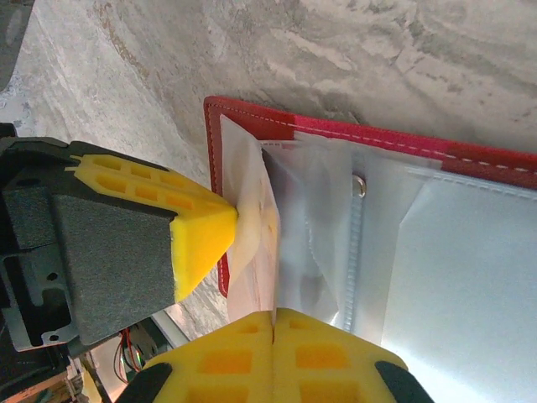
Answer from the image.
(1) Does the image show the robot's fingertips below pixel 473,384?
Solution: No
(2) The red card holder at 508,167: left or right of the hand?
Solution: Right
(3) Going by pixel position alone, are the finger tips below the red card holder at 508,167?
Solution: Yes
